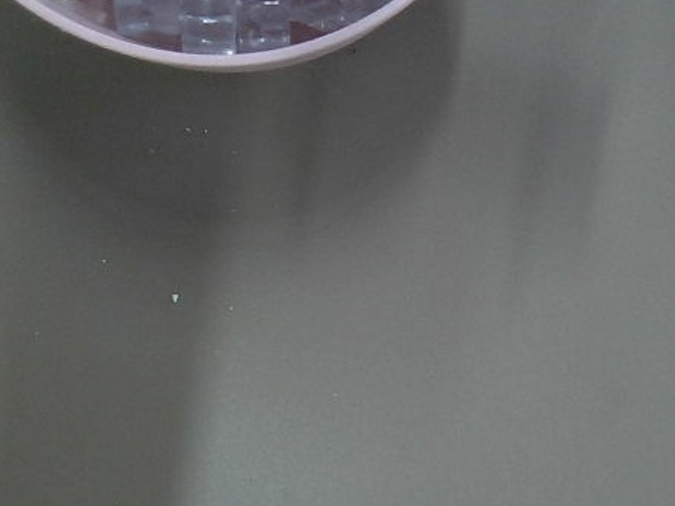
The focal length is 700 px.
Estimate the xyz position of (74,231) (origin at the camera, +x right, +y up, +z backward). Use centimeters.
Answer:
(-11.6, 0.9, -31.0)

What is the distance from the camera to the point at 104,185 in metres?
0.310

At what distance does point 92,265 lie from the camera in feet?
1.018

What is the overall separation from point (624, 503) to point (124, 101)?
290 millimetres

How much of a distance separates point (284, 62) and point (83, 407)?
183 millimetres

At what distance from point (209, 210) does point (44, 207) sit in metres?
0.072

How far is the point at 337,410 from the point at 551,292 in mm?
111

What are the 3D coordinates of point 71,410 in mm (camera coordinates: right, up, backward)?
(-119, -70, -311)

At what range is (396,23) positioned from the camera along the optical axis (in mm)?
313

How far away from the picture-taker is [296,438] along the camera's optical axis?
0.313m

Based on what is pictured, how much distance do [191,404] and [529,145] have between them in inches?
7.52

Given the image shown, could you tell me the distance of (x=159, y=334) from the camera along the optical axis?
0.311 metres

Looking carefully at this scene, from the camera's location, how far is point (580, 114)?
0.315 meters

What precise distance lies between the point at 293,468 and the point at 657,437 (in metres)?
0.168

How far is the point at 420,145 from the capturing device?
1.029 ft

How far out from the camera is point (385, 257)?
31.4cm

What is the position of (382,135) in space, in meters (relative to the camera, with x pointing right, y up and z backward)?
(0.020, 0.052, -0.313)

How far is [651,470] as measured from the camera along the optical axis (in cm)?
31.7
